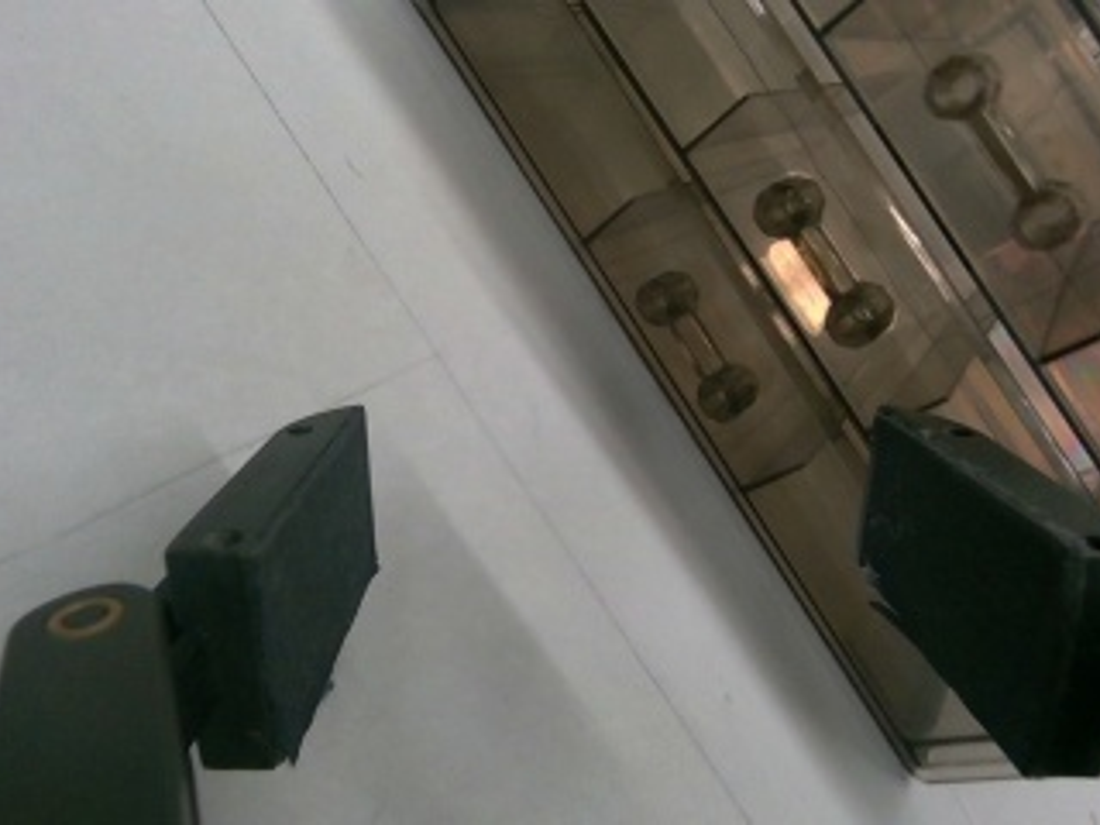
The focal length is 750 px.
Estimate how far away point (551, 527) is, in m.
0.146
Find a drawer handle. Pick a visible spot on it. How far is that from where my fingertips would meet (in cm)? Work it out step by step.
Where the fingertips would meet: pixel (607, 454), depth ~ 11.2 cm
Drawer handle: pixel (788, 201), depth ~ 14.1 cm
Ahead = object depth - fingertip depth = 14.1 - 11.2 = 2.9 cm
Right of the fingertips ~ 3.7 cm
Down from the fingertips ~ -4.6 cm
Distance = sqrt(ahead**2 + right**2 + down**2) = sqrt(2.9**2 + 3.7**2 + (-4.6)**2) = 6.6 cm
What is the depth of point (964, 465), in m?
0.081
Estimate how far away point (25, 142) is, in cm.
11.5
